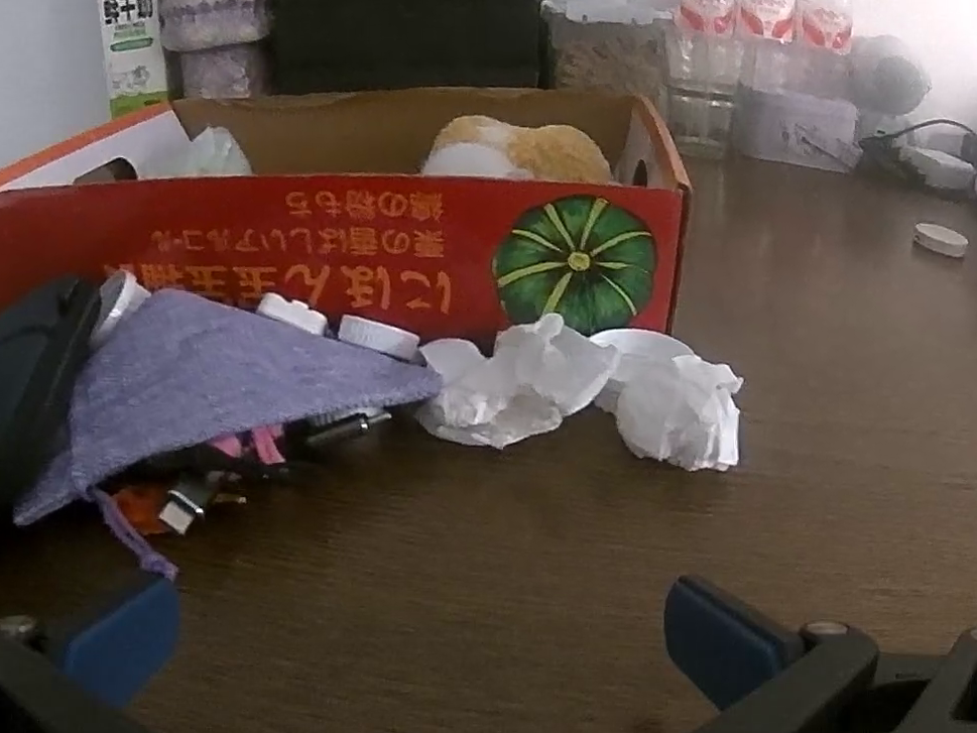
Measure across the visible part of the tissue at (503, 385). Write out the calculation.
True size ≈ 6.4 cm
Edge pixels: (423, 405), (618, 358)
Size in pixels = √((618 - 423)² + (405 - 358)²) = 201 px
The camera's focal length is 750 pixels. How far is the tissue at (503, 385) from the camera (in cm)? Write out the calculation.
Distance = focal length · true size / size in pixels = 750 · 6.4 / 201 = 23.9 cm
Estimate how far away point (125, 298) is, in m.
0.30
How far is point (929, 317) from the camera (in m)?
0.33
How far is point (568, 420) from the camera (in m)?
0.26
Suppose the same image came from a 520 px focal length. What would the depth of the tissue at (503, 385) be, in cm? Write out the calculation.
Distance = focal length · true size / size in pixels = 520 · 6.4 / 201 = 16.6 cm
